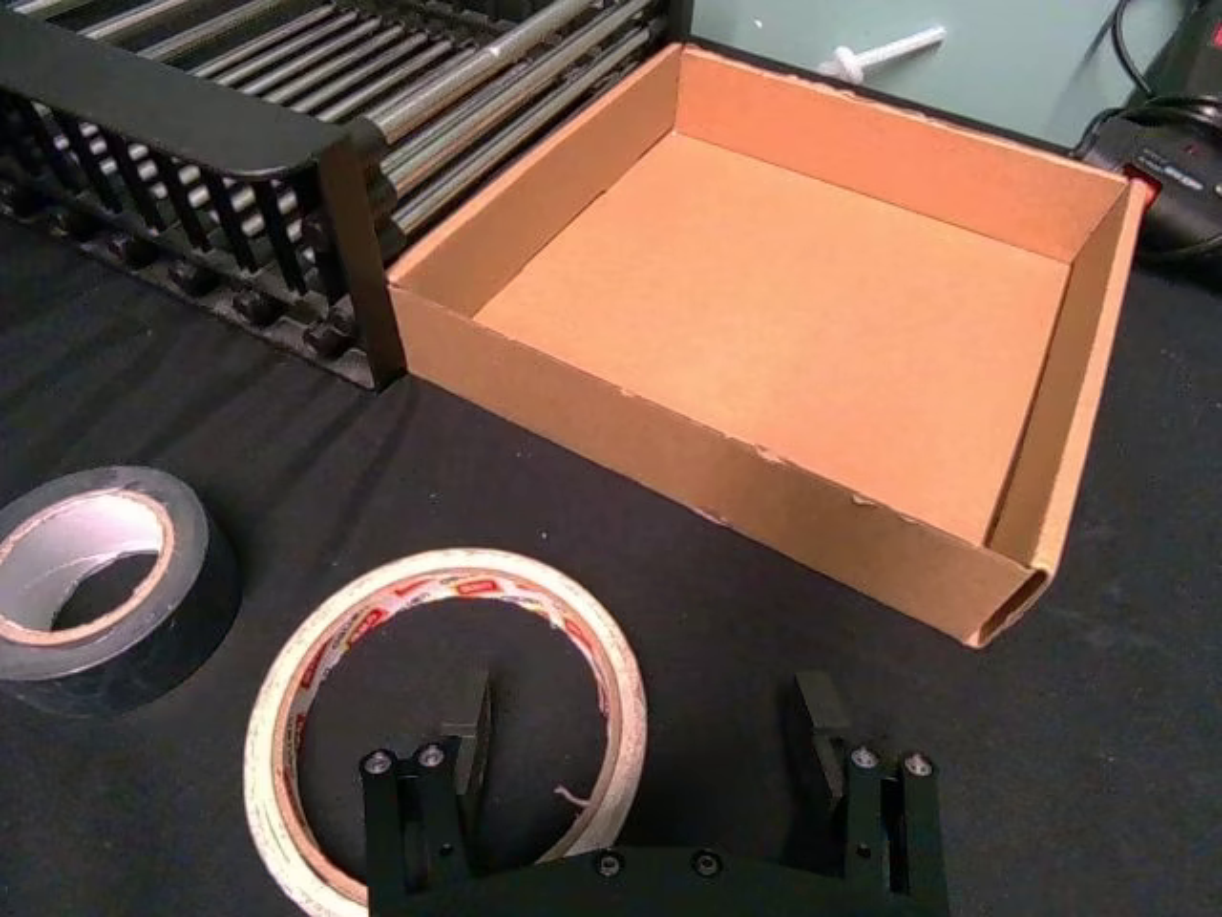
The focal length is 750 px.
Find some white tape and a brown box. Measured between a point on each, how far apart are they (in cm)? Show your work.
White tape: at (417, 581), depth ≈ 20.2 cm
Brown box: at (816, 310), depth ≈ 28.5 cm
Difference across the image ≈ 15.8 cm
Depth difference = 28.5 - 20.2 = 8.3 cm
Total distance = sqrt(difference across the image^2 + depth difference^2) = sqrt(15.8^2 + 8.3^2) = 17.8 cm
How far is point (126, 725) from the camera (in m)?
0.18
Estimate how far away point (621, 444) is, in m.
0.22
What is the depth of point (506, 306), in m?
0.28
